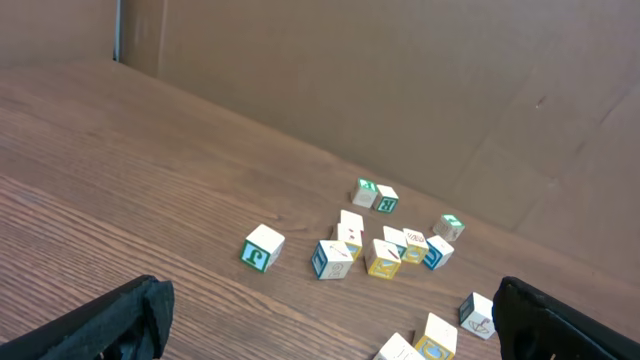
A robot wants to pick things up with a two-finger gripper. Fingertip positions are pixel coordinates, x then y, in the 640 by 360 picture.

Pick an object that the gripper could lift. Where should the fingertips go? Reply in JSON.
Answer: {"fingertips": [[320, 231], [351, 283]]}

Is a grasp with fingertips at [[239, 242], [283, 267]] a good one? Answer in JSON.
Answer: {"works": true}

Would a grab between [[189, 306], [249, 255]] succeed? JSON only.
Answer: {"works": false, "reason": "finger_hits_object"}

